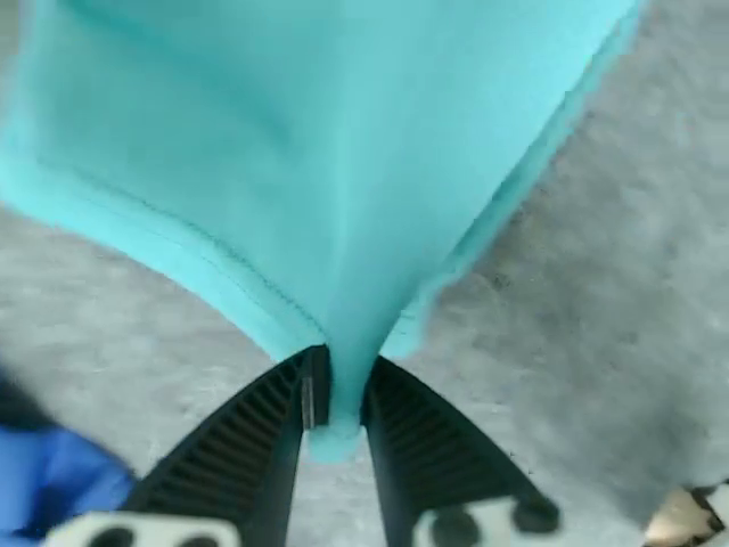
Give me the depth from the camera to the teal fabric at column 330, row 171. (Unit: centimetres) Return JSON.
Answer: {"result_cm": 15.0}
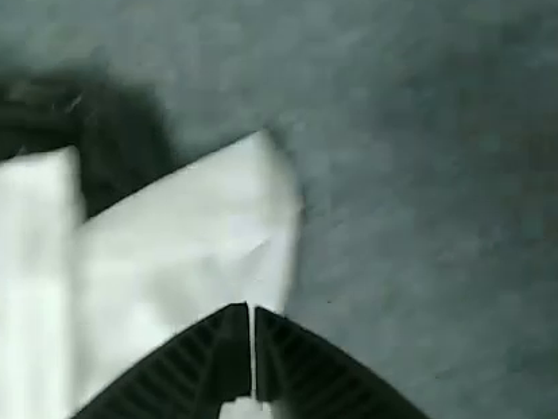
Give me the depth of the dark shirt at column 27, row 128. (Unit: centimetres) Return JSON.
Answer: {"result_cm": 26.3}
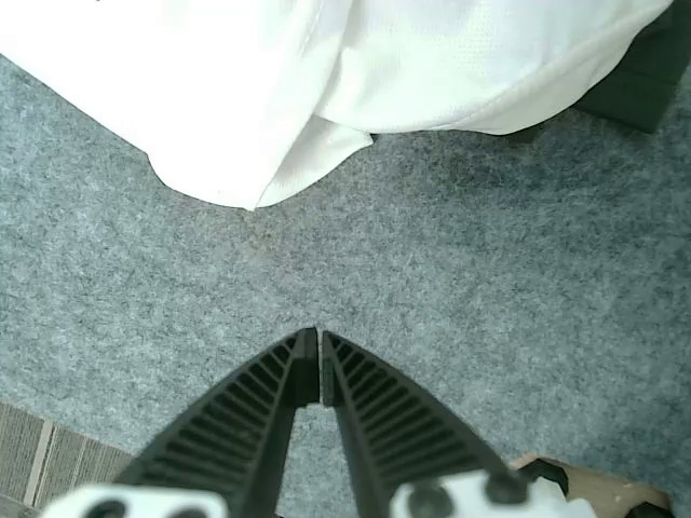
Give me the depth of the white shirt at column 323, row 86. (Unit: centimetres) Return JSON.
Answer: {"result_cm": 14.3}
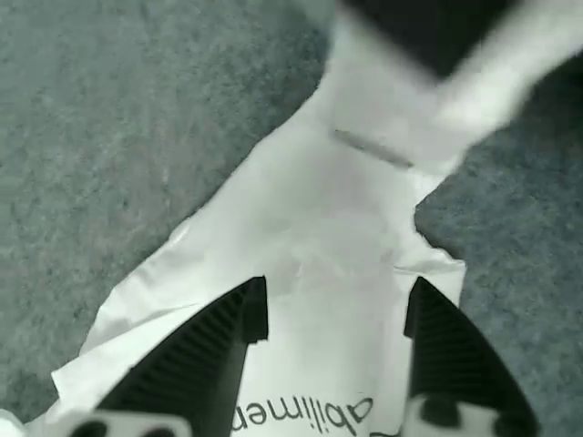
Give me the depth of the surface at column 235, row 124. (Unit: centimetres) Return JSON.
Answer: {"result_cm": 27.1}
